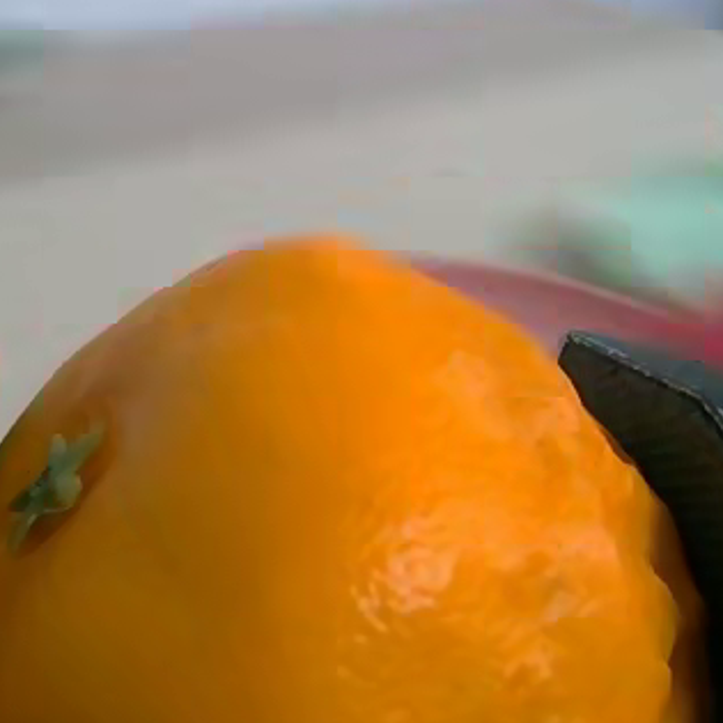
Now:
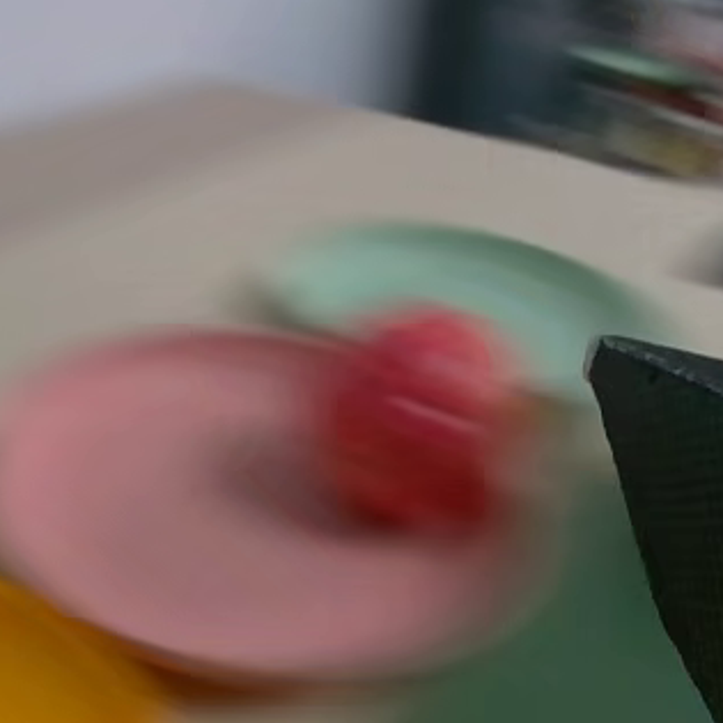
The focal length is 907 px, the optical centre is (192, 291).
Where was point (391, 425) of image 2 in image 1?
out of view
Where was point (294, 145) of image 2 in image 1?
[628, 64]
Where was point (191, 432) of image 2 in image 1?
hidden
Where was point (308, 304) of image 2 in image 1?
[621, 252]
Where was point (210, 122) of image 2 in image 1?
[522, 29]
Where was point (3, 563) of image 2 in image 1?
hidden
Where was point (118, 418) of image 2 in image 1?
hidden
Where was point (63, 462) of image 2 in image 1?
hidden
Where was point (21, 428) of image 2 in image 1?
hidden
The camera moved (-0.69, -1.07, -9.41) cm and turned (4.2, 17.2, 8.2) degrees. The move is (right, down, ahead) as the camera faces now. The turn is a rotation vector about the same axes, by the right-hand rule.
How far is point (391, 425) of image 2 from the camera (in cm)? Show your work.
In image 1: out of view, so can't triangulate
Depth ≈ 29.6 cm
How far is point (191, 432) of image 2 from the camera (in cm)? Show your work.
In image 1: hidden, so can't triangulate
Depth ≈ 36.1 cm
